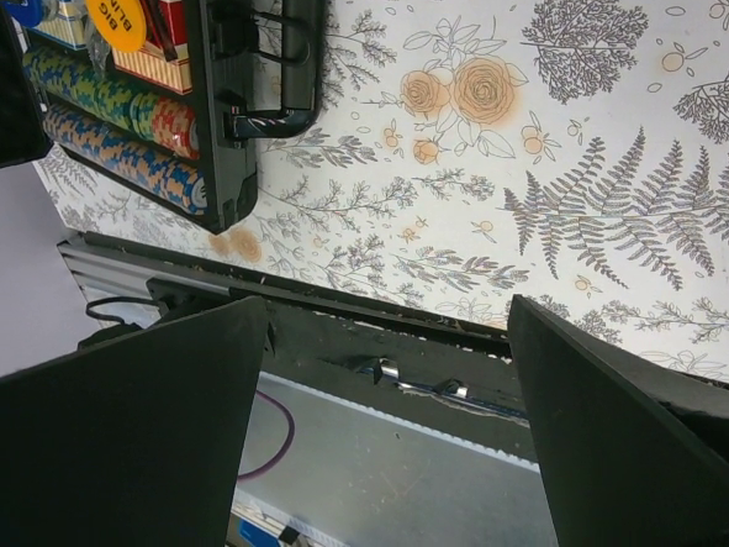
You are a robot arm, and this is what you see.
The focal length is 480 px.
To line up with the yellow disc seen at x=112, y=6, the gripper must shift left.
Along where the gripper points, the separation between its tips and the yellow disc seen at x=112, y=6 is two hundred twenty-two millimetres.
